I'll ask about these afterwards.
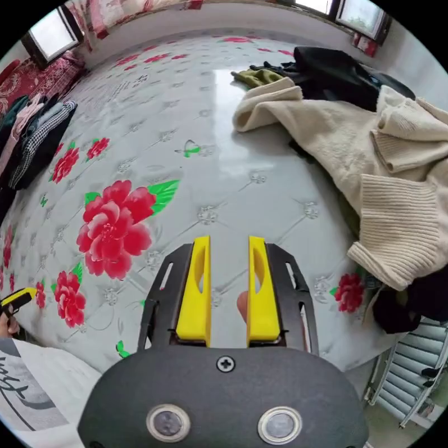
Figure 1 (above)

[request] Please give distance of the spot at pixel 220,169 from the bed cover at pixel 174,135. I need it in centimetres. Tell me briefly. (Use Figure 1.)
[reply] About 14.2 cm apart.
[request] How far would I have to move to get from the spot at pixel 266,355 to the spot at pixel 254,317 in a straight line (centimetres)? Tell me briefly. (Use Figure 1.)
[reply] About 2.0 cm apart.
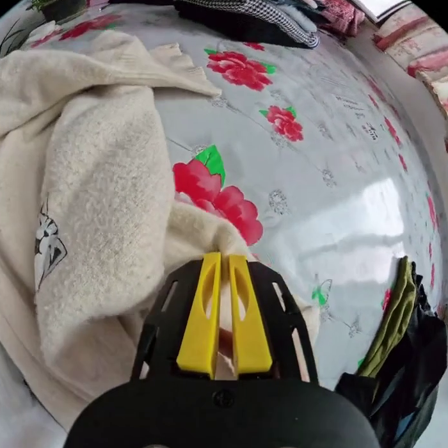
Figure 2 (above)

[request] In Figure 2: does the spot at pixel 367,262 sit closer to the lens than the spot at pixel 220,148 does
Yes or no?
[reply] no
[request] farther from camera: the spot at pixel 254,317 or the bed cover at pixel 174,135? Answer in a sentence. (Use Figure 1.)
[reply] That's the bed cover at pixel 174,135.
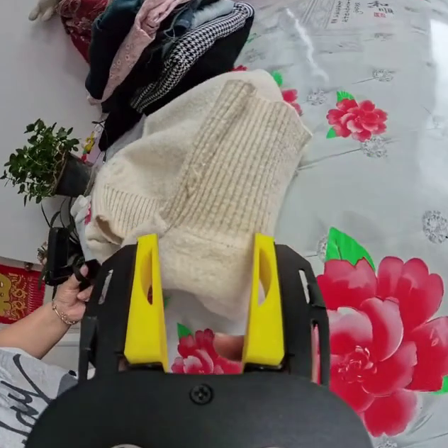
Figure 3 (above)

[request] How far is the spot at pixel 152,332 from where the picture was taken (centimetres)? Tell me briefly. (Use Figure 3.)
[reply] Estimated at 6.1 cm.
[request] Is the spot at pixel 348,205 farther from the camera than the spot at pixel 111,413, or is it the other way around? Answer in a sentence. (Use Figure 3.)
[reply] The spot at pixel 348,205 sits farther back.
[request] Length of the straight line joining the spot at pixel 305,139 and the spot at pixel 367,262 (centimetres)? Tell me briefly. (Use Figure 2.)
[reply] Just about 26.1 cm.
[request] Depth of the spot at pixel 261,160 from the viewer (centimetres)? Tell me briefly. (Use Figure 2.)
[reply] Somewhere near 24.5 cm.
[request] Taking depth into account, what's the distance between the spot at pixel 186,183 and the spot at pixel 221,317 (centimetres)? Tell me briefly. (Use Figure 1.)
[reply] About 23.0 cm apart.
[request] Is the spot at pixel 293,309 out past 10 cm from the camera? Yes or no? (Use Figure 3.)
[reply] no
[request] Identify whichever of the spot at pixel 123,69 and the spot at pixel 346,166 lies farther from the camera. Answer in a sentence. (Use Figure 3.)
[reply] I'd go with the spot at pixel 123,69.
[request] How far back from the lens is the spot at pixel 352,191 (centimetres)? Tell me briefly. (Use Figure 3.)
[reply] Maybe 19.0 cm.
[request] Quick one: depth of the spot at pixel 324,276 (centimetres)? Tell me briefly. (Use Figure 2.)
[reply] About 24.3 cm.
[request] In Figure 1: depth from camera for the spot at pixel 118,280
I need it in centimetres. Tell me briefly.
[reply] Roughly 22.3 cm from the viewpoint.
